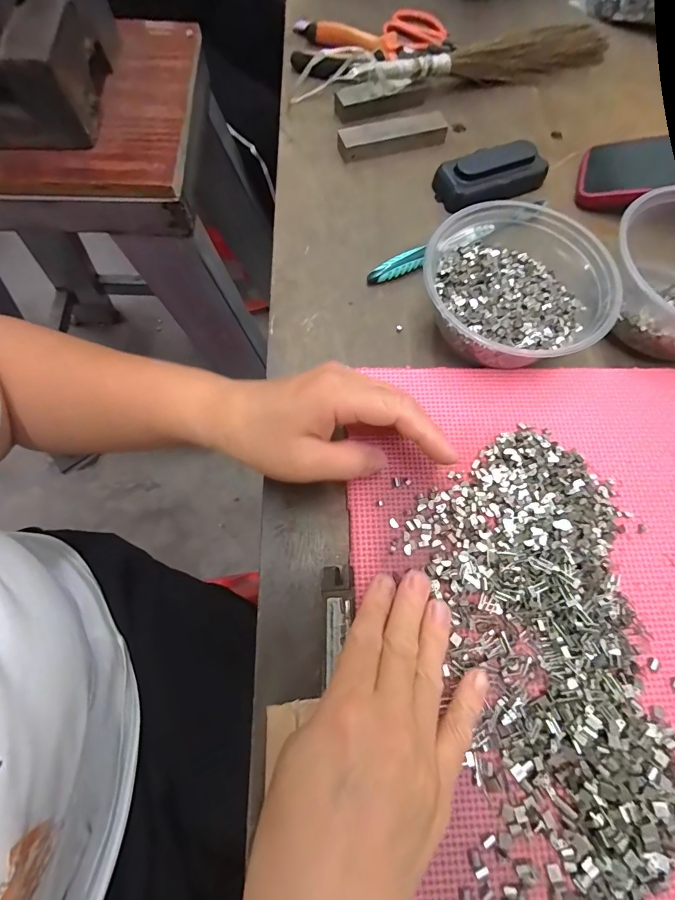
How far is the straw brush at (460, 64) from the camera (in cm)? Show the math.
Edges: (298, 79), (607, 46)
Actual size across the line of sight ≈ 33.2 cm
Size in the image = √((607 − 298)² + (79 − 46)²) = 311 px
Focal length ≈ 390 px
Depth = focal length × actual size / size in the image = 390 × 33.2 / 311 = 41.6 cm
